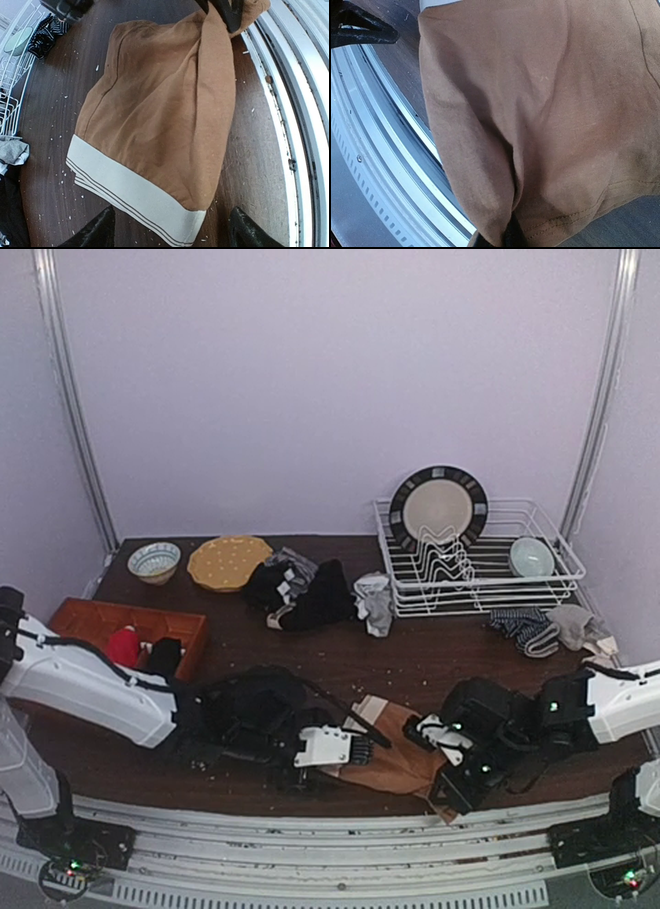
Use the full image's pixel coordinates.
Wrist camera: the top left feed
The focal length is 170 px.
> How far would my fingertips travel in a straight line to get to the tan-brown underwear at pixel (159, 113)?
80 mm
